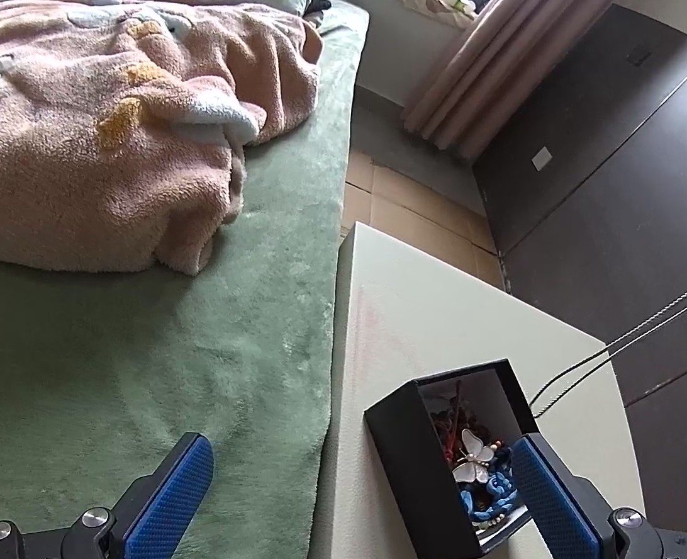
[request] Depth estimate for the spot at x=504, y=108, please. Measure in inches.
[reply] 59.8 inches
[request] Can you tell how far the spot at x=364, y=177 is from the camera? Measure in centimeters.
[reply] 132.5 centimeters
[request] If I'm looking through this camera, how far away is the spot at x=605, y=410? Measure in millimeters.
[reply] 400 millimeters
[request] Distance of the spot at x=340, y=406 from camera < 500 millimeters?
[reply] yep
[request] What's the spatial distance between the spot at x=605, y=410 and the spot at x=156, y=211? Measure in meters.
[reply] 0.535 meters
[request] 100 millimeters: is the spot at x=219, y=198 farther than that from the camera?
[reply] yep
